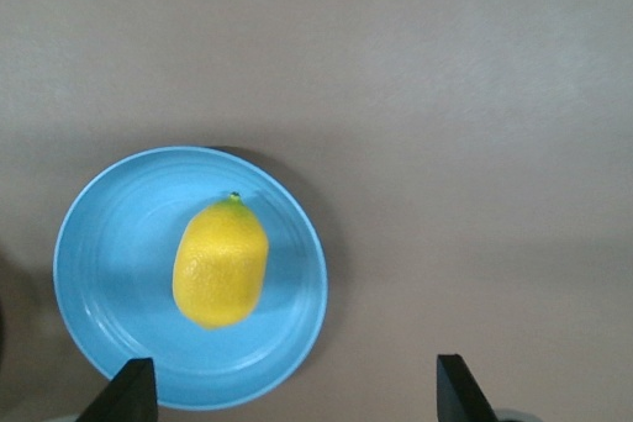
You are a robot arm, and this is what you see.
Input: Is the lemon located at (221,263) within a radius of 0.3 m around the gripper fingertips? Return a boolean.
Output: True
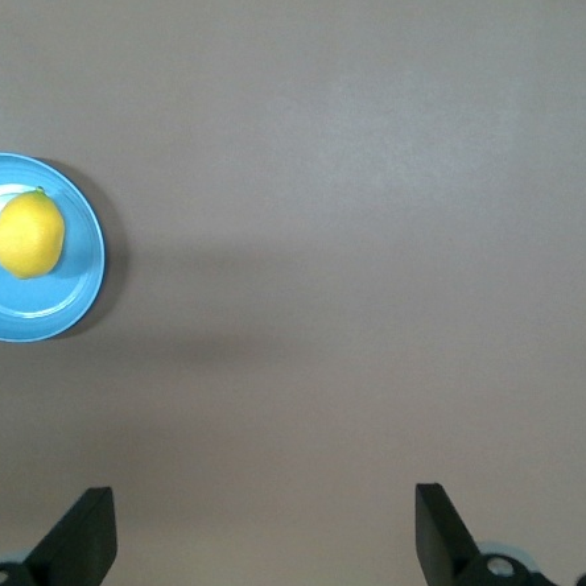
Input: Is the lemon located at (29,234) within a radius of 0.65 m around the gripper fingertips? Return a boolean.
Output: True
